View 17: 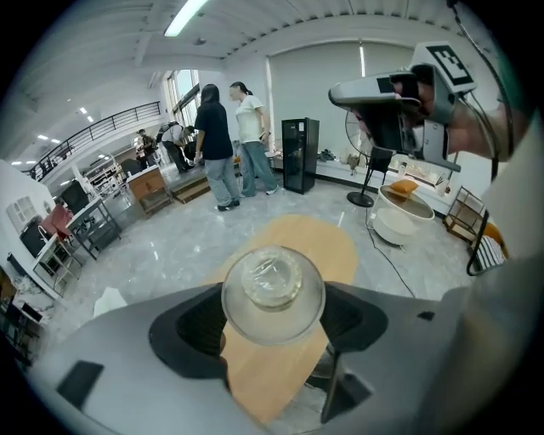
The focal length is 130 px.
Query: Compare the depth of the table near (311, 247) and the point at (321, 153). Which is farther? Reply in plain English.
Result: The farther one is the point at (321, 153).
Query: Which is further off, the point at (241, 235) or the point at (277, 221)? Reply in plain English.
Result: It would be the point at (241, 235).
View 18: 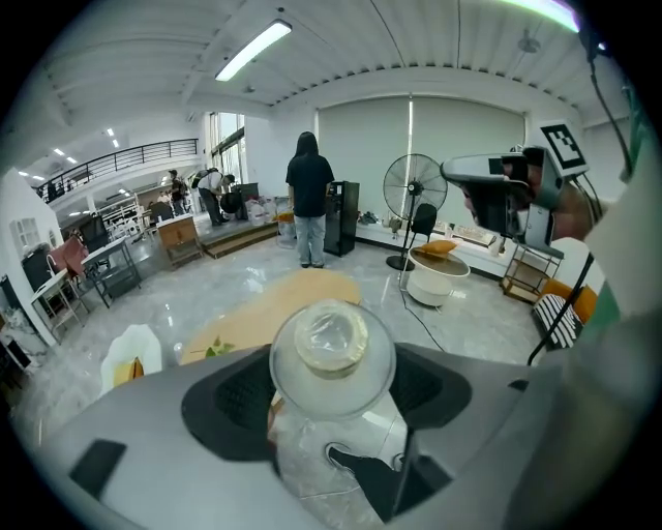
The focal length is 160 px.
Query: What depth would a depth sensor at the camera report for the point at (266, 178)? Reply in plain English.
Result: It's roughly 3.68 m from the lens.
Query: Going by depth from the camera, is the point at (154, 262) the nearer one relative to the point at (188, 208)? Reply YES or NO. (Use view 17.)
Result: YES
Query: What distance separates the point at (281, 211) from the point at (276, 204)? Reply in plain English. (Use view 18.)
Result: Close to 0.22 m.
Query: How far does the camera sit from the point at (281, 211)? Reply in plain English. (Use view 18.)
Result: I'd say 3.09 m.
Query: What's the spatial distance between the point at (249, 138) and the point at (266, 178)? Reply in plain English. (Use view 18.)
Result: The distance is about 1.46 m.
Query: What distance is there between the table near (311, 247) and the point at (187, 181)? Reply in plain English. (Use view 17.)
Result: 2.98 m or so.
